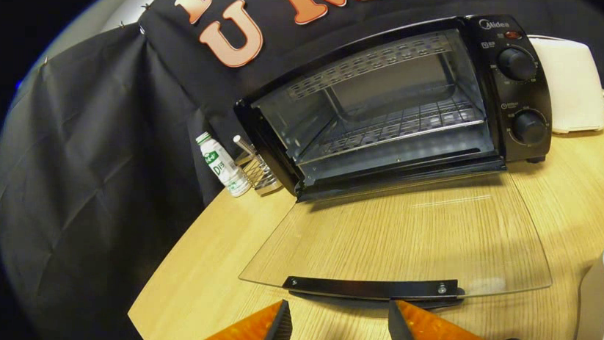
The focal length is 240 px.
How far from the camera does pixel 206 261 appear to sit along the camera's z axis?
0.37 m

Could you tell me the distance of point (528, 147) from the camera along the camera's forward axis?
0.15 m

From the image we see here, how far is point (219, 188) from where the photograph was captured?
979 millimetres

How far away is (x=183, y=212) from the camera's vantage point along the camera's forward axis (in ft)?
2.93

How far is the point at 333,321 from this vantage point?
0.520ft

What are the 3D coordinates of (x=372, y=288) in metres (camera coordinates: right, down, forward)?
(0.044, 0.087, 0.133)

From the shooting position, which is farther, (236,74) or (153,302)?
(236,74)

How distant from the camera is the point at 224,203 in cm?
55.5

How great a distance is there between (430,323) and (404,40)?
23.1 centimetres

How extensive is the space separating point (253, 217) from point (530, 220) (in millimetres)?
392

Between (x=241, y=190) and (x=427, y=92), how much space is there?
43.6 centimetres

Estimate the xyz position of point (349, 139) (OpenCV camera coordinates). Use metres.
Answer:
(0.067, -0.052, 0.341)

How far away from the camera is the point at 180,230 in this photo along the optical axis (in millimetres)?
868

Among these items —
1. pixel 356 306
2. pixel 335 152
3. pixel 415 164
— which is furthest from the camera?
pixel 335 152

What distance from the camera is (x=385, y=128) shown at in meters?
0.32

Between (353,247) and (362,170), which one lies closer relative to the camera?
(353,247)

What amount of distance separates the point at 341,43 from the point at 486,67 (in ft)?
1.78
